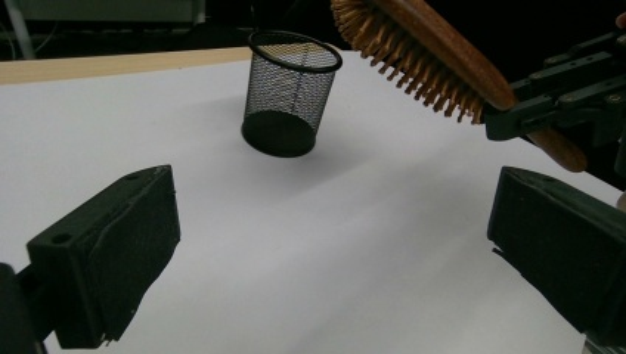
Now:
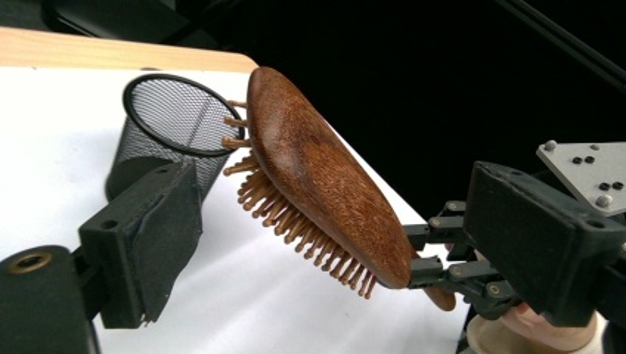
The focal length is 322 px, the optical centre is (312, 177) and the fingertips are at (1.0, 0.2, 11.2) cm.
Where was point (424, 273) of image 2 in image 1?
[532, 111]
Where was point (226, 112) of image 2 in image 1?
[325, 51]
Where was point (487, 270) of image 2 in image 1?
[604, 88]
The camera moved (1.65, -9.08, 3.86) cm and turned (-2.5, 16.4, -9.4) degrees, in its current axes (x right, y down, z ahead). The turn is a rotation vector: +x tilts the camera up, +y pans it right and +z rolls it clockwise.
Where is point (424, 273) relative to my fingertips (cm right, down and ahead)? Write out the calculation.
Same point in image 1: (532, 111)
Lens distortion: small
Without the rotation = (532, 111) rotated by (2.5, -16.4, 9.4) degrees = (425, 132)
Disparity in y = 132 - 273 = -141 px
Pixels from centre = 132 - 177 = -45 px
Depth = (focal length * move down - pixels from centre * move ahead) / disparity = (322 * (-9.08) - (-45) * 3.86) / (-141) = (-2923.76 - (-173.7)) / (-141) = -2750.06 / (-141) = 19.5 cm
Right of the camera = (x - centre x) * depth / focal length = (424 - 312) * 19.5 / 322 = 6.8 cm
Down from the camera = (y - centre y) * depth / focal length = (273 - 177) * 19.5 / 322 = 5.8 cm
From the fingertips = (right, down, depth) - fingertips = (6.8, 5.8, 19.5) - (1.0, 0.2, 11.2) = (5.8, 5.6, 8.3) cm
Between the fingers? no
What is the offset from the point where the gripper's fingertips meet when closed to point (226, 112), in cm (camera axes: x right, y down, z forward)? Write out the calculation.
Same point in image 1: (325, 51)
Lens distortion: small
Without the rotation = (325, 51) rotated by (2.5, -16.4, 9.4) degrees = (254, 28)
Disparity in y = 28 - 112 = -84 px
Pixels from centre = 28 - 177 = -149 px
Depth = (focal length * move down - pixels from centre * move ahead) / disparity = (322 * (-9.08) - (-149) * 3.86) / (-84) = (-2923.76 - (-575.14)) / (-84) = -2348.62 / (-84) = 28.0 cm
Right of the camera = (x - centre x) * depth / focal length = (226 - 312) * 28.0 / 322 = -7.5 cm
Down from the camera = (y - centre y) * depth / focal length = (112 - 177) * 28.0 / 322 = -5.7 cm
From the fingertips = (right, down, depth) - fingertips = (-7.5, -5.7, 28.0) - (1.0, 0.2, 11.2) = (-8.5, -5.9, 16.8) cm
Between the fingers? no
